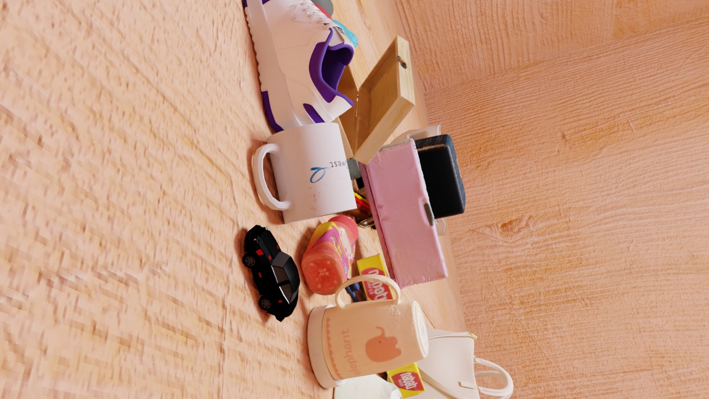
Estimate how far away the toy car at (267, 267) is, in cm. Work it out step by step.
Edge pixels: (255, 226), (289, 316)
Physical span: about 9.0 cm
Span in pixels = sqrt((289 - 255)^2 + (316 - 226)^2) = 96 px
Focal length: about 510 px
Depth = focal length * physical span / span in pixels = 510 * 9.0 / 96 = 47.8 cm
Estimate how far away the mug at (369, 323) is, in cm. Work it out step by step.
Edge pixels: (322, 331), (427, 331)
Physical span: about 11.8 cm
Span in pixels = 427 - 322 = 105 px
Depth = focal length * physical span / span in pixels = 510 * 11.8 / 105 = 57.3 cm
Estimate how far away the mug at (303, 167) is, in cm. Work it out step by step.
Edge pixels: (254, 184), (347, 163)
Physical span: about 10.5 cm
Span in pixels = sqrt((347 - 254)^2 + (184 - 163)^2) = 95 px
Depth = focal length * physical span / span in pixels = 510 * 10.5 / 95 = 56.4 cm
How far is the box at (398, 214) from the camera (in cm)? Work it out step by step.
Edge pixels: (385, 147), (420, 283)
Physical span: about 22.5 cm
Span in pixels = sqrt((420 - 385)^2 + (283 - 147)^2) = 140 px
Depth = focal length * physical span / span in pixels = 510 * 22.5 / 140 = 82.0 cm
